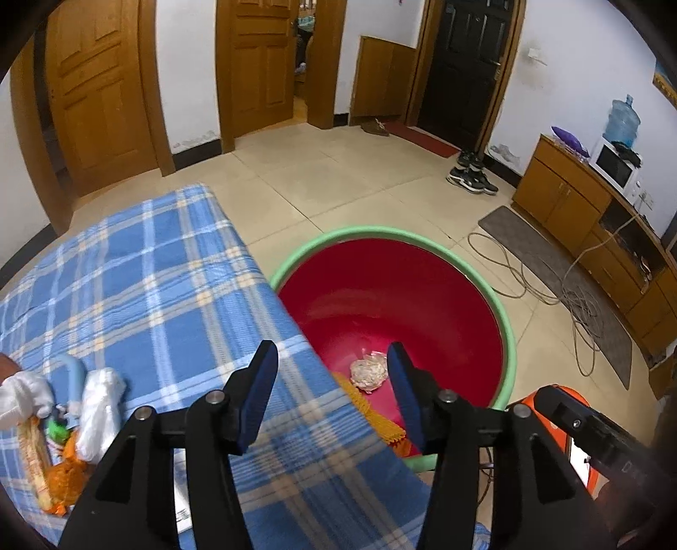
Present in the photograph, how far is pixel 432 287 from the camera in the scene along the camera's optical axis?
11.84 inches

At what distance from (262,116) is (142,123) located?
3.376 ft

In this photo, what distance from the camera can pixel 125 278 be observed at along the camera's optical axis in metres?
0.191

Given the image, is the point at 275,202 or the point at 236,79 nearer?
the point at 275,202

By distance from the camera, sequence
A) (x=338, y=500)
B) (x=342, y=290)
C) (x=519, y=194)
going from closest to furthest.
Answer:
(x=338, y=500) → (x=342, y=290) → (x=519, y=194)

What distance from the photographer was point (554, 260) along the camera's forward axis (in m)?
1.157

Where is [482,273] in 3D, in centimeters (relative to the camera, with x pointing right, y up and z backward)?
(65.4, 2.8, -102.2)

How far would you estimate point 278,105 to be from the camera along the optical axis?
1.896 m

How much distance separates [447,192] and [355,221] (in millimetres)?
728

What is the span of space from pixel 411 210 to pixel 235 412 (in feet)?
4.372

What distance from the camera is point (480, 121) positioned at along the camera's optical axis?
177.8cm

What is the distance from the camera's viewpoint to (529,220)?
4.498 feet

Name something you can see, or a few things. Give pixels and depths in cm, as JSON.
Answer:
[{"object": "red tub", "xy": [506, 339], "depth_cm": 20.0}]

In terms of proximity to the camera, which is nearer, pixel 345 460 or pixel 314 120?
pixel 345 460

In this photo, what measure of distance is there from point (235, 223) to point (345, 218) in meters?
0.498

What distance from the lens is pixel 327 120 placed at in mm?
1936

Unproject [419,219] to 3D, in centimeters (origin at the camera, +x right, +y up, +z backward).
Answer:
(41.8, 29.8, -122.1)

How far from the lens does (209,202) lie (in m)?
0.271
